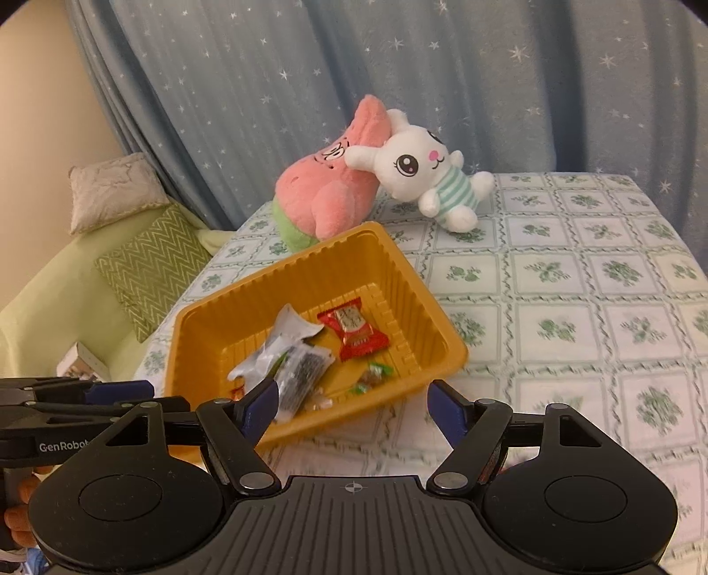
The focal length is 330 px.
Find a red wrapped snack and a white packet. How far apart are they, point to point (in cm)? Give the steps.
Red wrapped snack: pixel (354, 332), depth ≈ 31.5 cm
White packet: pixel (283, 341), depth ≈ 34.4 cm
Difference across the image ≈ 7.5 cm
Depth difference = 34.4 - 31.5 = 2.9 cm
Distance = sqrt(difference across the image^2 + depth difference^2) = sqrt(7.5^2 + 2.9^2) = 8.0 cm
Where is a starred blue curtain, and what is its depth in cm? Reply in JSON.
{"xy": [487, 89], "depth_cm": 46.7}
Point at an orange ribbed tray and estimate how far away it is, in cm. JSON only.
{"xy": [443, 319], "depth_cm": 25.0}
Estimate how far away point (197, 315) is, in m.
0.374
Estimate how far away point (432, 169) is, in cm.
38.6
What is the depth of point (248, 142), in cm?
90.6
